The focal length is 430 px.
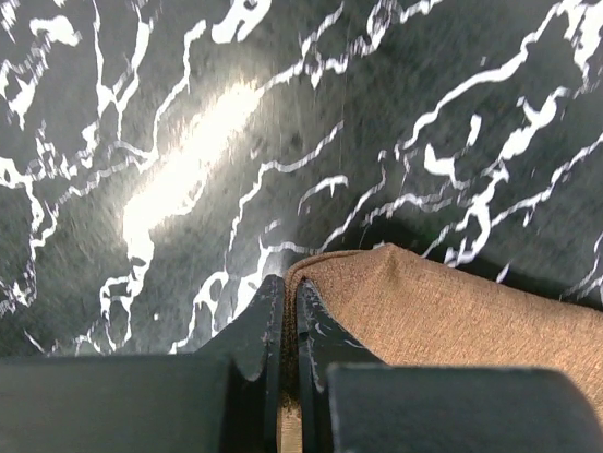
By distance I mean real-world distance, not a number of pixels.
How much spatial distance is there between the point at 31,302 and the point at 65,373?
0.795ft

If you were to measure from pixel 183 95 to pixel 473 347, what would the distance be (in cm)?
17.3

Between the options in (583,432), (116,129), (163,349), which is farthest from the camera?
(163,349)

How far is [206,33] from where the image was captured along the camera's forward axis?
7.52 inches

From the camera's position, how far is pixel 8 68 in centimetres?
20.4

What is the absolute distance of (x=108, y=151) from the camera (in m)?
0.208

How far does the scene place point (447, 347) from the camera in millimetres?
185

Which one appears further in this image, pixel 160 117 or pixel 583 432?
pixel 160 117

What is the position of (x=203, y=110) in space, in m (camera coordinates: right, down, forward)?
(-0.046, -0.054, 0.199)

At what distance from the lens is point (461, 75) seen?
184 millimetres

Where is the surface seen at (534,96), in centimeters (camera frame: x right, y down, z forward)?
(10.0, -5.6, 18.3)

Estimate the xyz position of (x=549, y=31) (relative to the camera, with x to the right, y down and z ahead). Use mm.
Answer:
(102, -81, 176)

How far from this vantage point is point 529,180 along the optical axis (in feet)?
0.625

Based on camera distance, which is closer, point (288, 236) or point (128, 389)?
point (128, 389)

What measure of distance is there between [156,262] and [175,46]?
10.5 centimetres

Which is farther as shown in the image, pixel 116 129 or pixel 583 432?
pixel 116 129

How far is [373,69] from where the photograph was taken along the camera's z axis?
18.7cm

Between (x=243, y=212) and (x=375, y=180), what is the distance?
65 millimetres

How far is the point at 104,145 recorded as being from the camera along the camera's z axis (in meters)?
0.208

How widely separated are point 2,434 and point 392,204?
0.183 metres

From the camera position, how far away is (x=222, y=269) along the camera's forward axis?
216 mm

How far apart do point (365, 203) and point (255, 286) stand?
6.9 cm

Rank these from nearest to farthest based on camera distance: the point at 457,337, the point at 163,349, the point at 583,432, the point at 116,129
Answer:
the point at 583,432
the point at 457,337
the point at 116,129
the point at 163,349
